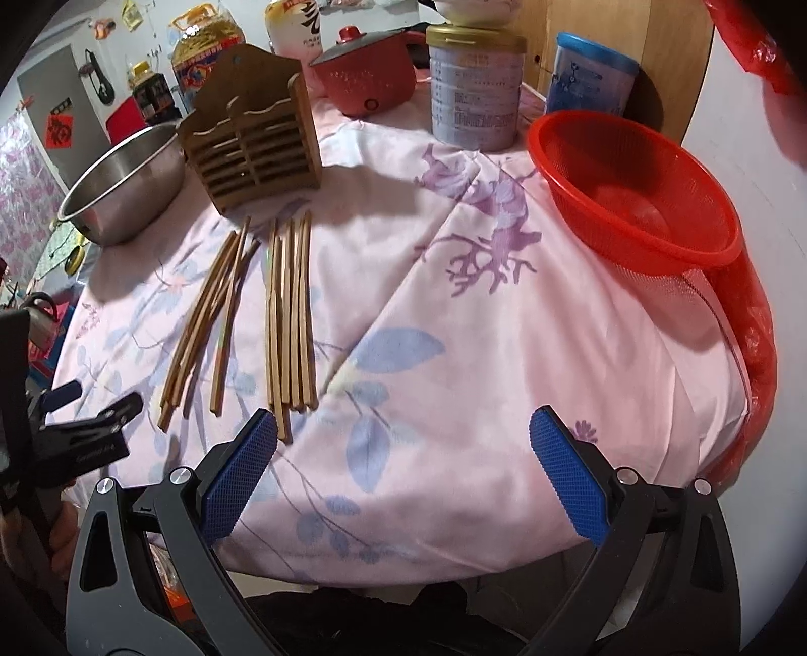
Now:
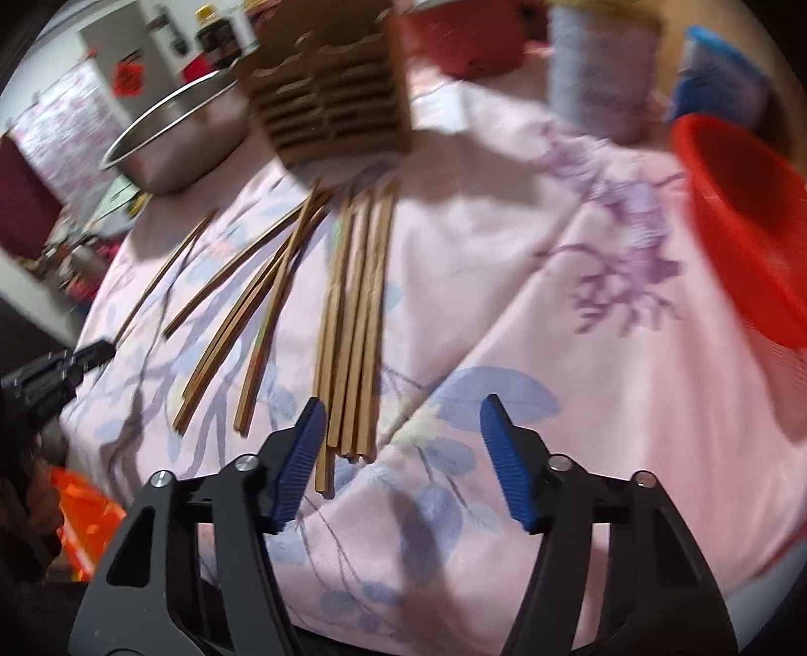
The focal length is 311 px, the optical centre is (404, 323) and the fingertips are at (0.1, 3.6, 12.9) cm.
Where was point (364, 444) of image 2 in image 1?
[308, 397]
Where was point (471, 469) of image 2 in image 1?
[387, 398]
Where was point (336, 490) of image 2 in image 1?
[293, 436]
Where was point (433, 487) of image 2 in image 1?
[363, 418]
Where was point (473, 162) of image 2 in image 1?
[368, 188]
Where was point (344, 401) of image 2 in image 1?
[290, 371]
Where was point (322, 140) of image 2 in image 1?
[249, 185]
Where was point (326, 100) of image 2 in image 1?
[251, 153]
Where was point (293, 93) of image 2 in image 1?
[225, 149]
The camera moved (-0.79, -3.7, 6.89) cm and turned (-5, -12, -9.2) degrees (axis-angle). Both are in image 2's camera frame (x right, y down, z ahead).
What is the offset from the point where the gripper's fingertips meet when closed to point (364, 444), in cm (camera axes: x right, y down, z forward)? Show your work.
Same point in image 1: (308, 397)
Lens distortion: small
Without the rotation = (308, 397) rotated by (5, 12, 9.2) degrees = (369, 356)
Shift in y = 356 - 444 = -88 px
Pixels from centre = 356 - 323 = 33 px
Depth = (focal length * move down - pixels from centre * move ahead) / shift = (311 * (-3.7) - 33 * 6.89) / (-88) = (-1150.7 - 227.37) / (-88) = -1378.07 / (-88) = 15.7 cm
Right of the camera ≈ -2.1 cm
Down from the camera ≈ 6.5 cm
From the fingertips = (right, down, depth) - fingertips = (-2.1, 6.5, 15.7) - (0.1, 3.6, 12.9) = (-2.2, 2.9, 2.8) cm
Between the fingers? no
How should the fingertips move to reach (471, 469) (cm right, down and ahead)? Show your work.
Same point in image 1: (387, 398)
Lens distortion: too large to triangulate
Estimated depth ≈ 13.8 cm
Right of the camera ≈ 3.3 cm
Down from the camera ≈ 7.2 cm
From the fingertips = (right, down, depth) - fingertips = (3.3, 7.2, 13.8) - (0.1, 3.6, 12.9) = (3.2, 3.6, 0.9) cm
Between the fingers? no
